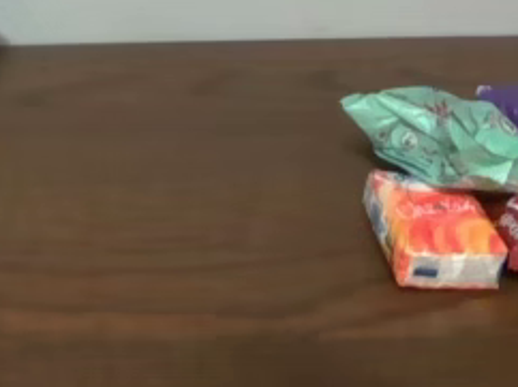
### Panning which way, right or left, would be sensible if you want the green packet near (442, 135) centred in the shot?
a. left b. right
b

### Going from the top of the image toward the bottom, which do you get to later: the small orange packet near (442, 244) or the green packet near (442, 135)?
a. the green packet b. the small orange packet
b

